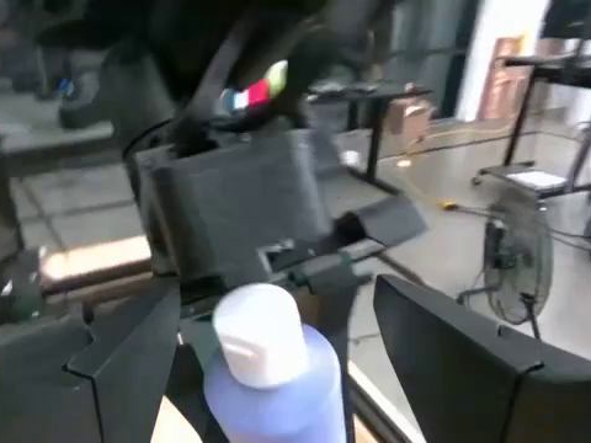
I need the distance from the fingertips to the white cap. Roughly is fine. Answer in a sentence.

From the end effector fingertips to the white cap it is 26 millimeters.

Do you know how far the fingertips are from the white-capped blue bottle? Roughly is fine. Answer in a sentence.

The separation between the fingertips and the white-capped blue bottle measures 46 millimeters.

